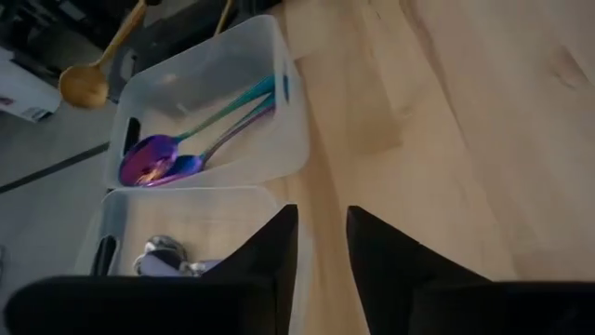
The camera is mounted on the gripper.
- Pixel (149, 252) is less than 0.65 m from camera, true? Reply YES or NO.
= YES
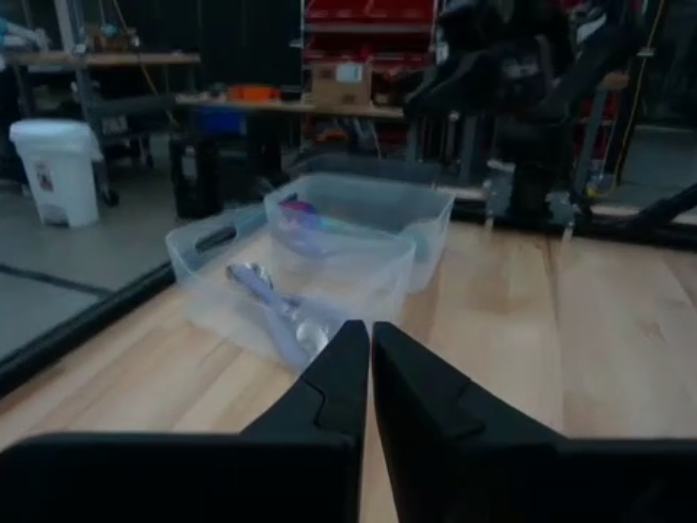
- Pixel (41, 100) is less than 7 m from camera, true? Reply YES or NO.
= YES
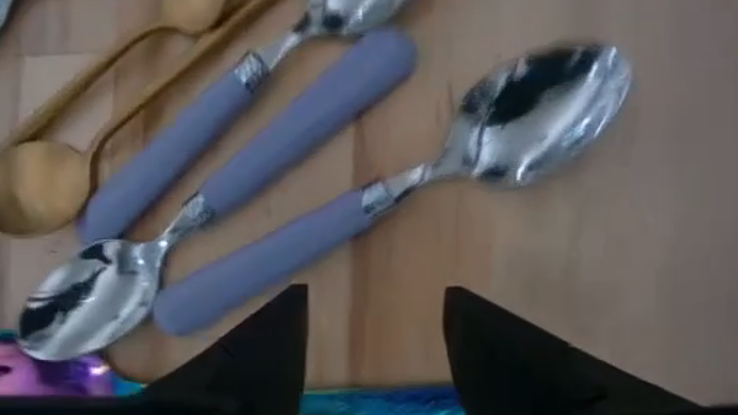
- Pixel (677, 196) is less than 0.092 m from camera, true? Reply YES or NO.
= NO
